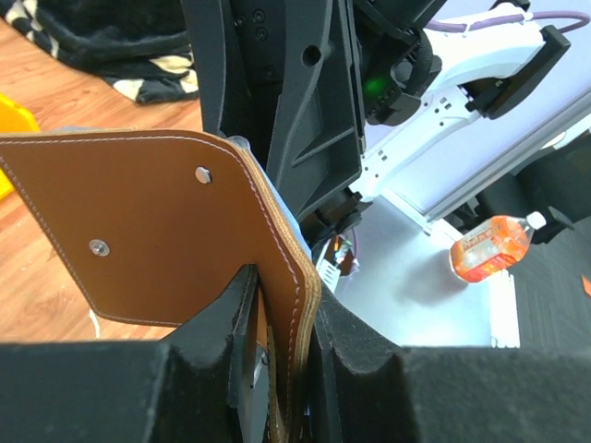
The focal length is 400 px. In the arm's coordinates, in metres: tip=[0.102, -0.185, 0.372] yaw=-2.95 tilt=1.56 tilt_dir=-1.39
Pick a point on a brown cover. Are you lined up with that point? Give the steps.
Brown cover: pixel (107, 184)
Where the gripper would land if it went straight down: (112, 440)
Gap right in the image ≈ -0.069 m
Gap up in the image ≈ 0.021 m
Image right, in the arm's axes = (cos(yaw), sin(yaw)) = (cos(-2.95), sin(-2.95)) = (-0.982, -0.190)
Image up, in the arm's axes = (-sin(yaw), cos(yaw)) = (0.190, -0.982)
Move = gap right * image right + gap up * image up = -0.069 * (-0.982, -0.190) + 0.021 * (0.190, -0.982) = (0.072, -0.008) m
New position = tip + move = (0.102, -0.185) + (0.072, -0.008) = (0.174, -0.193) m
Distance to move = sqrt(0.072^2 + (-0.008)^2) = 0.072 m
Lined up (within 0.02 m)? 0.072 >= 0.02, so no
